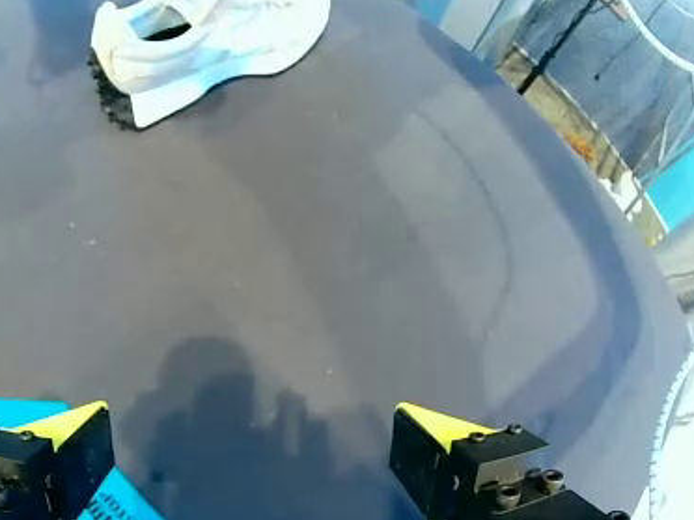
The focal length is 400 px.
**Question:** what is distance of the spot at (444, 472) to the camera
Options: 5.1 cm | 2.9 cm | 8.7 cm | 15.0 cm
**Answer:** 8.7 cm

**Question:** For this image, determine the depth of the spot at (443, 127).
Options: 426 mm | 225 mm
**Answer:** 426 mm

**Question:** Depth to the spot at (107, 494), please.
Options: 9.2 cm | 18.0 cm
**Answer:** 18.0 cm

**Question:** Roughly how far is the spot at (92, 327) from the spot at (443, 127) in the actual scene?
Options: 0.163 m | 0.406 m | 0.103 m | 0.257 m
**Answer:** 0.406 m

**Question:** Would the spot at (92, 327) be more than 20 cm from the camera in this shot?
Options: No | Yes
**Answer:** Yes

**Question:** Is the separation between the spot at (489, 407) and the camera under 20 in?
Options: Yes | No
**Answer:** Yes

